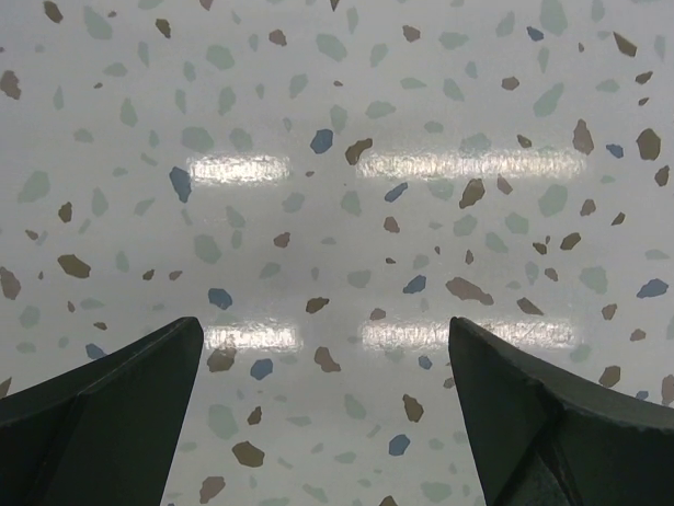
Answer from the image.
- What's the depth to the spot at (140, 81) (inches)?
- Around 10.0 in.
- Estimate depth: the spot at (193, 479). I need it in inches.
- Around 10.8 in.
- Checking: how far is the spot at (387, 287) from my camera right now (inches)?
- Around 10.3 in.
- Estimate the distance from the camera to the spot at (362, 69). I need it in inches.
- Around 9.9 in.
- What's the depth of the spot at (486, 255) in this frame (inches)?
- Around 10.2 in.
